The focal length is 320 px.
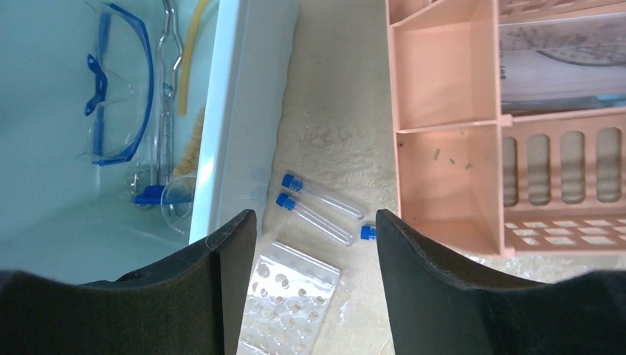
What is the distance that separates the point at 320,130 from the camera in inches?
12.05

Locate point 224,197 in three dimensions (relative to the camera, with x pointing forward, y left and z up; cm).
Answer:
(19.2, 5.6, -0.9)

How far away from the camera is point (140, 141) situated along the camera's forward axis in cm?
32.5

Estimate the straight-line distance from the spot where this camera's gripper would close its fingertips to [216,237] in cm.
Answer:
5.4

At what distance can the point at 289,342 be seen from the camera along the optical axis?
34.1 cm

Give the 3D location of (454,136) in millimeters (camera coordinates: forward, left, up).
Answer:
(274, -116, 40)

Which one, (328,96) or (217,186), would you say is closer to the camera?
(217,186)

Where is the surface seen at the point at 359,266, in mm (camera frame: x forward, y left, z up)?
(313, -39, -81)

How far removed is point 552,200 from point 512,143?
0.182ft

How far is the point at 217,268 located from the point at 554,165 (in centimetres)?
27.6

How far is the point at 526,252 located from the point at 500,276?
0.482ft

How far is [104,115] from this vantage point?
31.3 centimetres

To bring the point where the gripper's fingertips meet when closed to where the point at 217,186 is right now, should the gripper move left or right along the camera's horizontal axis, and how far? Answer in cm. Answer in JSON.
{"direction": "left", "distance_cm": 5.5}

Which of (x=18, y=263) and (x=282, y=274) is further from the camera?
(x=282, y=274)

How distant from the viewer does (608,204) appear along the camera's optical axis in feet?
0.82

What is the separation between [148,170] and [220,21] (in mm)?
245

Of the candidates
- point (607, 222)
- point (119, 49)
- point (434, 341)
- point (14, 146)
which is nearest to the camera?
point (434, 341)

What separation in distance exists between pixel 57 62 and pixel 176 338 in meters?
0.31

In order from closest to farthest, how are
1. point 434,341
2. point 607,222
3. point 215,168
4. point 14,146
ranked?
point 434,341 < point 215,168 < point 607,222 < point 14,146

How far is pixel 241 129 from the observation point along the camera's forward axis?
0.20m

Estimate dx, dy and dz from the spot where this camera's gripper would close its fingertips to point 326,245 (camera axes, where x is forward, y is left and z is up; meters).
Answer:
(0.169, -0.009, -0.047)

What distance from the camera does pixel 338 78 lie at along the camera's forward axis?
11.64 inches

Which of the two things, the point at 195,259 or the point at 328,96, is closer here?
the point at 195,259

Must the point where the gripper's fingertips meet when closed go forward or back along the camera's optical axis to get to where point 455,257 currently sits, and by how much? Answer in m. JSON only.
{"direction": "back", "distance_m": 0.060}

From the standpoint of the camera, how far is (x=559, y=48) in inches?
8.91

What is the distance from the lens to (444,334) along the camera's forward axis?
0.226 feet
